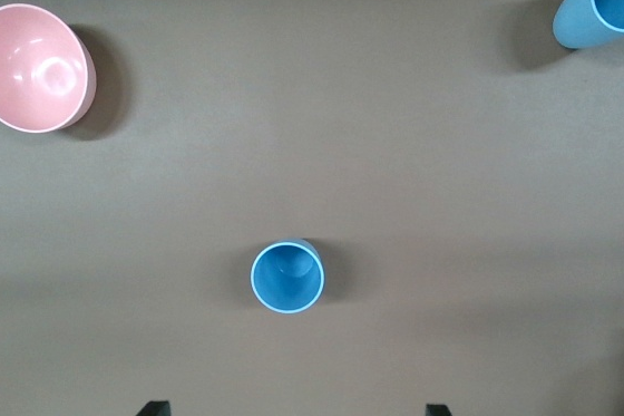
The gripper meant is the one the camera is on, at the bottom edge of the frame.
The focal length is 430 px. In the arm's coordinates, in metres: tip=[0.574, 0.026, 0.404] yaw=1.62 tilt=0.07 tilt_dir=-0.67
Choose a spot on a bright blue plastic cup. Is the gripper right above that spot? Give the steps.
Bright blue plastic cup: at (286, 272)
Going straight down, the gripper lands at: (333, 250)
Error right in the image ≈ -0.060 m
Error up in the image ≈ -0.027 m
Image right, in the arm's axes = (cos(yaw), sin(yaw)) = (cos(1.62), sin(1.62)) = (-0.049, 0.999)
Image up, in the arm's axes = (-sin(yaw), cos(yaw)) = (-0.999, -0.049)
Move = error right * image right + error up * image up = -0.060 * (-0.049, 0.999) + (-0.027) * (-0.999, -0.049) = (0.030, -0.059) m
Goal = tip + move = (0.574, 0.026) + (0.030, -0.059) = (0.604, -0.033) m
Distance to move = sqrt(0.030^2 + (-0.059)^2) = 0.066 m
Lined up (within 0.02 m)? 0.066 >= 0.02, so no
